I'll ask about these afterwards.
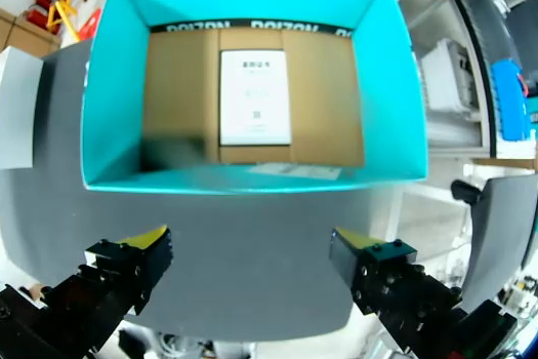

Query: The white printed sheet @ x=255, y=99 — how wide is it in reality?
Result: 0.111 m
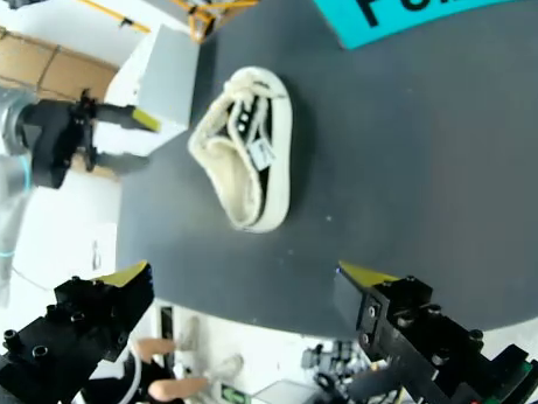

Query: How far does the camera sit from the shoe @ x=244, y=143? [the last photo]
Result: 0.291 m
